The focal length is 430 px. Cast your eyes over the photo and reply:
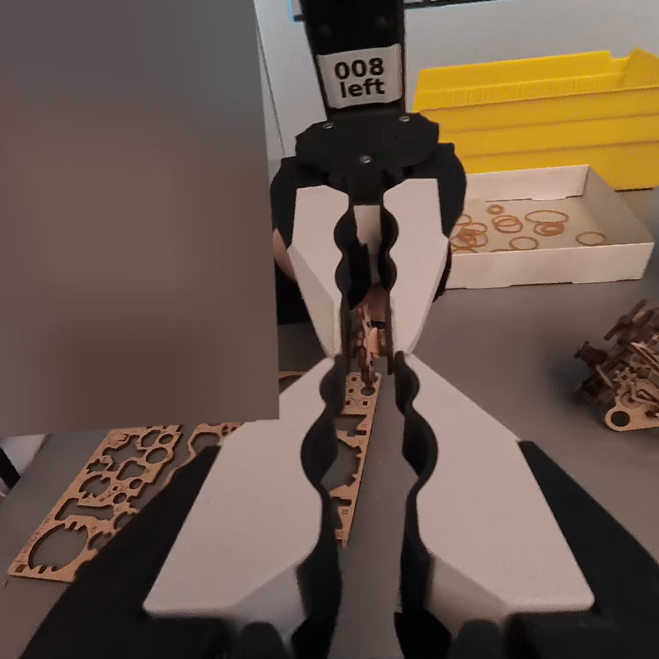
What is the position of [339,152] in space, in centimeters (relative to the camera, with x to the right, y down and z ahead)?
(0.8, -8.4, 23.2)

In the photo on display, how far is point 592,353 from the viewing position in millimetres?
253

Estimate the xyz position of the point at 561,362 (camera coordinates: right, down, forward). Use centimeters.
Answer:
(16.8, 2.6, 29.5)

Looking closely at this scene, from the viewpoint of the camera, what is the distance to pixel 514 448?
0.284ft

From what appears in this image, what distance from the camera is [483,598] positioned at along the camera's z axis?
0.187 ft

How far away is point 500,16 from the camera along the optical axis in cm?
242.5

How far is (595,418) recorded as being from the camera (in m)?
0.251

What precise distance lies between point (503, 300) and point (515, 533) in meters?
0.328

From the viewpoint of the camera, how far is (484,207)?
51.3cm

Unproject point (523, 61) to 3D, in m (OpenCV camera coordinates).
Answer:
(0.263, -0.345, 0.610)

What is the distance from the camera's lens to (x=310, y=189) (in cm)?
22.0

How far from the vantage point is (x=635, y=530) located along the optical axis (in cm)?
19.0

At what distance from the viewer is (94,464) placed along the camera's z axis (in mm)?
290
